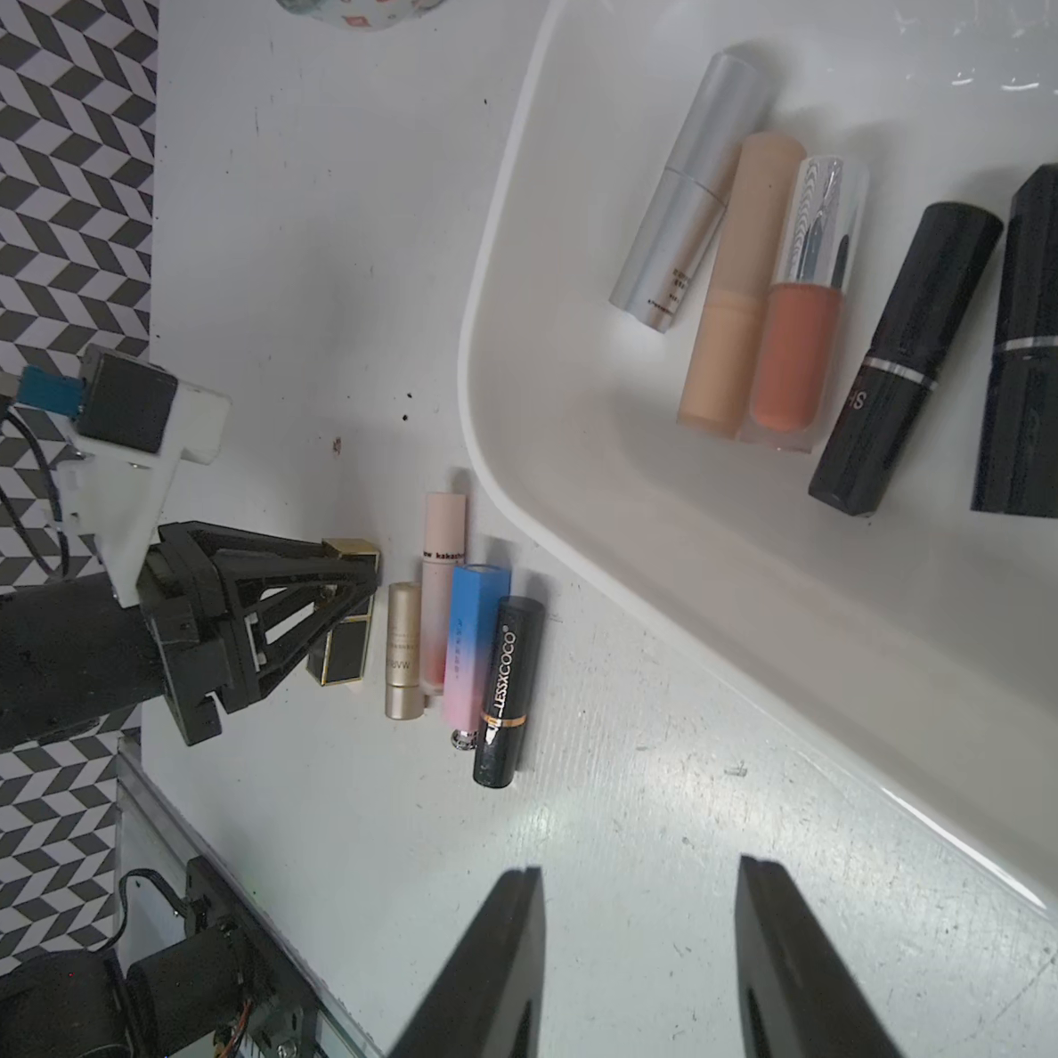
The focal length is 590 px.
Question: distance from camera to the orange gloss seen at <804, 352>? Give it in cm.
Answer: It's roughly 17.1 cm from the lens.

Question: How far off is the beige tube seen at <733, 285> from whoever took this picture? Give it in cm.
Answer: The depth is 18.5 cm.

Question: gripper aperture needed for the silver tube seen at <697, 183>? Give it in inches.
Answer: Just about 0.9 in.

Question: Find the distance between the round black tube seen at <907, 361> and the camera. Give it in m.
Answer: It's roughly 0.155 m from the lens.

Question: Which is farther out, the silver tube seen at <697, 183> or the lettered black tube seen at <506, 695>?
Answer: The lettered black tube, by depth.

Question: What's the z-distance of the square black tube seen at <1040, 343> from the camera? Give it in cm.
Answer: Estimated at 13.6 cm.

